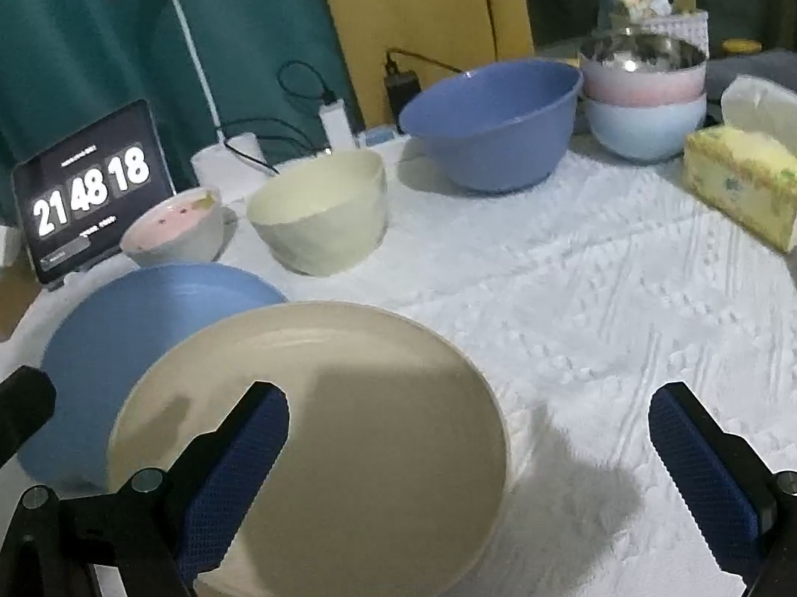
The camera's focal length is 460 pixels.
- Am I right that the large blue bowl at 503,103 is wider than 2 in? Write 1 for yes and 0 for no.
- 1
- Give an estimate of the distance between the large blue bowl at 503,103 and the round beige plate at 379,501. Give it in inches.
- That's roughly 15.1 in.
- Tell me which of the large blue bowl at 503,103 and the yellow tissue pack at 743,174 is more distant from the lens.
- Farther: the large blue bowl
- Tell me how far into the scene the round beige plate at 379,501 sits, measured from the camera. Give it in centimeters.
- Roughly 18.6 cm from the viewpoint.
